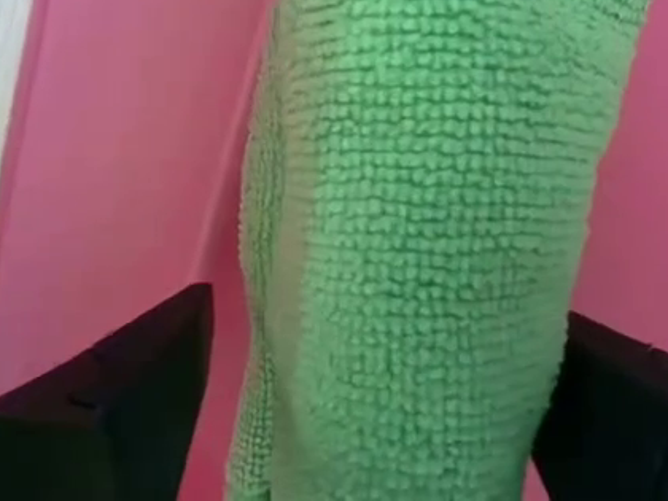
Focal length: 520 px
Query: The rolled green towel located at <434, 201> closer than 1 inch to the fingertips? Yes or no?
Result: No
